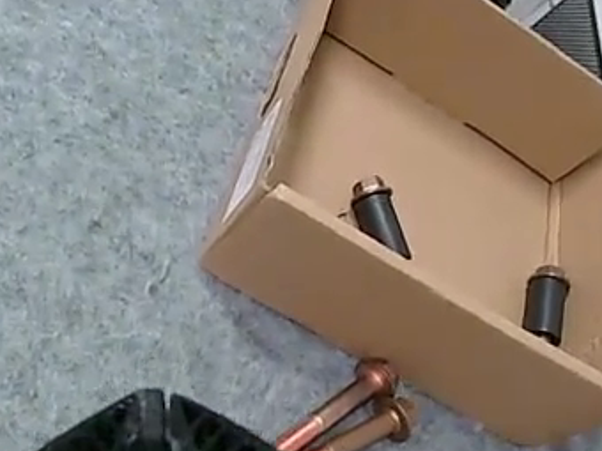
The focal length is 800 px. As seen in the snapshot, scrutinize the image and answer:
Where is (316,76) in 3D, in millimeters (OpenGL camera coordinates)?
(7, 74, -412)

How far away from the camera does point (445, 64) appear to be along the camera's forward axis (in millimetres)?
429

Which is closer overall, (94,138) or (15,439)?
(15,439)

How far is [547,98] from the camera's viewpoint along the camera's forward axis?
0.42m

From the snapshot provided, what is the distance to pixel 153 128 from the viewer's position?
1.120 feet

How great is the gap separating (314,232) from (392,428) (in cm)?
9.2

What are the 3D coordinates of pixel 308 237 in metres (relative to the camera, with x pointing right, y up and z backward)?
(0.003, -0.004, -0.282)

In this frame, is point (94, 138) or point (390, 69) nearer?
point (94, 138)

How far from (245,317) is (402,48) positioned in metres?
0.18

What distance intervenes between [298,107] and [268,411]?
0.16m

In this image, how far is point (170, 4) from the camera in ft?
1.29

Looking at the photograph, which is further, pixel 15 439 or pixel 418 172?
pixel 418 172

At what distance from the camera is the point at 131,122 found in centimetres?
34.2

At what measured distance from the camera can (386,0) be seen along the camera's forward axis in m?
0.41

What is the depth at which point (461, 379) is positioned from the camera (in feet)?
1.08

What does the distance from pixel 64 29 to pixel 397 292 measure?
0.621 feet

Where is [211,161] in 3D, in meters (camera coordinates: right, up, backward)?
(-0.038, 0.027, -0.341)

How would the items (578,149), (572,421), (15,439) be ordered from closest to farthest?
1. (15,439)
2. (572,421)
3. (578,149)

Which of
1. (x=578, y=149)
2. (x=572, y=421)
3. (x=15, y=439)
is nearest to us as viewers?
(x=15, y=439)

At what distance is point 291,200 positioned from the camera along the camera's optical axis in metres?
0.27

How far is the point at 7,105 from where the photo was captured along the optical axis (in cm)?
32.1

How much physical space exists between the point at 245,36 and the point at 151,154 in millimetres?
95

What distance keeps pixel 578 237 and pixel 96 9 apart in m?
0.25
